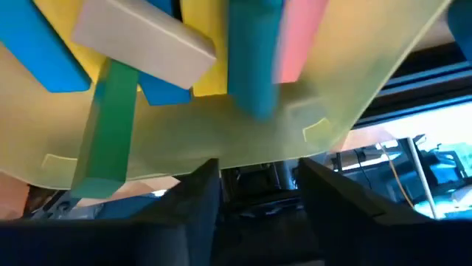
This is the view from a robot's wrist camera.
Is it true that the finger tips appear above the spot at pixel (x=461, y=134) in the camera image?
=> No.
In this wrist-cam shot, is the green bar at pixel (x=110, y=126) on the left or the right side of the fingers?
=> Left.
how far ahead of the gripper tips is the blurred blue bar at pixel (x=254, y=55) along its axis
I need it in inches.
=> 1.3in.
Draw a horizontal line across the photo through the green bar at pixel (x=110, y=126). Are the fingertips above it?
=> No.
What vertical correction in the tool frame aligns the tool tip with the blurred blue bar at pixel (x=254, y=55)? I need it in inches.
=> Up by 2.0in.
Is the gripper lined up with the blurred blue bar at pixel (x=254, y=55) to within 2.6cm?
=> No.
